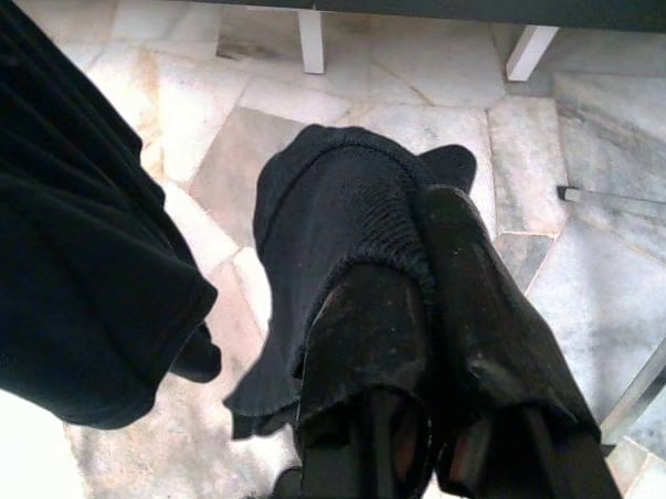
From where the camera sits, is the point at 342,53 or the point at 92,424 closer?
the point at 92,424

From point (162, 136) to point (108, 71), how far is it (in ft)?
0.640

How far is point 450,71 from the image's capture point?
872 millimetres

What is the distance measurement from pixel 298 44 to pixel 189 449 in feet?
2.484

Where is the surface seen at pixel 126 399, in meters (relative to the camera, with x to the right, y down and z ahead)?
(-0.106, 0.077, 0.231)

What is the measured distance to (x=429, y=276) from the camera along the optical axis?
0.062 metres

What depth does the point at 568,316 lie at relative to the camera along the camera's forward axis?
2.350 ft

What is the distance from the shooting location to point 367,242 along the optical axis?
66 millimetres

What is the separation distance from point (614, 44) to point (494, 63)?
9.95 inches

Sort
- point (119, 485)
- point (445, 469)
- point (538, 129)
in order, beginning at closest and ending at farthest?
point (445, 469), point (119, 485), point (538, 129)

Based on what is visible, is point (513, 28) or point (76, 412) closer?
point (76, 412)

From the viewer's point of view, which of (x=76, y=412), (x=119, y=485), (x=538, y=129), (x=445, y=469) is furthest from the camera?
(x=538, y=129)

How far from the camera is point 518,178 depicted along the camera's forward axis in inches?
31.42

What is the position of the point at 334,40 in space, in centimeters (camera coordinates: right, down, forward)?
(0.2, -42.2, 89.7)

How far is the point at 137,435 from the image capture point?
2.174ft

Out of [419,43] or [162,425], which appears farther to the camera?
[419,43]

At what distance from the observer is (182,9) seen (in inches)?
36.49

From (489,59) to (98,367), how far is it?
901 mm

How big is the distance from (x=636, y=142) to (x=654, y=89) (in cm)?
13.2

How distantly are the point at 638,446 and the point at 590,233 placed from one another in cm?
33.3

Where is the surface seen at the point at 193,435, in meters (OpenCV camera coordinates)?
(-0.204, 0.273, 0.662)

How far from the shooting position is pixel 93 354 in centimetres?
21.0

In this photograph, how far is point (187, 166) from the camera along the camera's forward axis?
81.6cm
